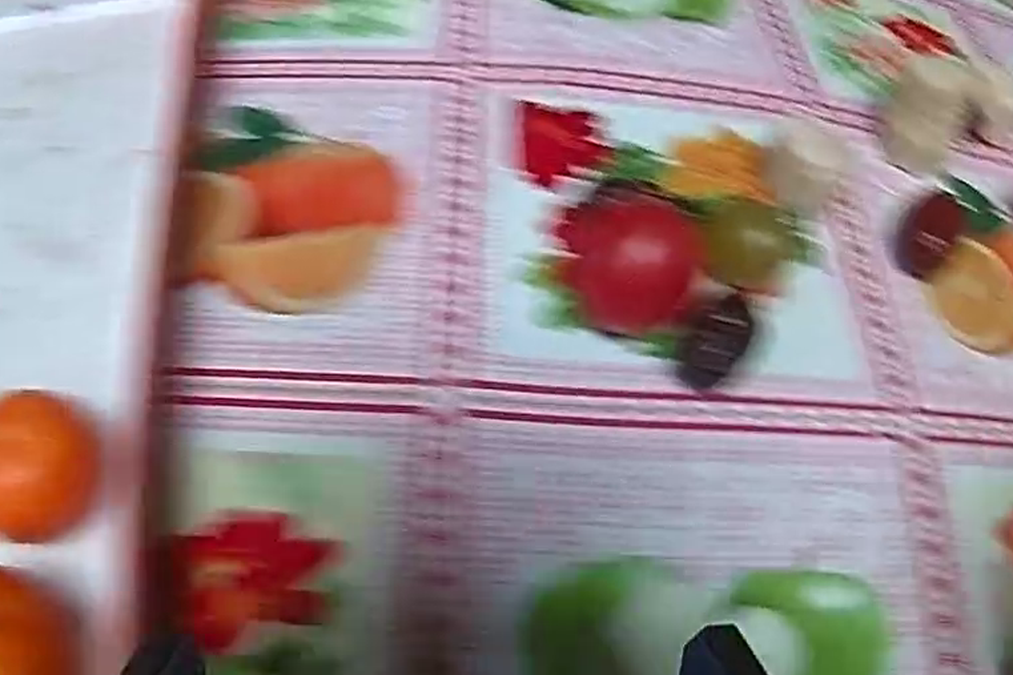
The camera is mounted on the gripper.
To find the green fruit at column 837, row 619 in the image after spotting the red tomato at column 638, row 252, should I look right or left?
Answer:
right
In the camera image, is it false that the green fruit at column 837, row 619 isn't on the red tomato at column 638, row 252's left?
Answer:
no
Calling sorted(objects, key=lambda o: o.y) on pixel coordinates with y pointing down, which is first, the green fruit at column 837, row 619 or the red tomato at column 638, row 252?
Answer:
the red tomato
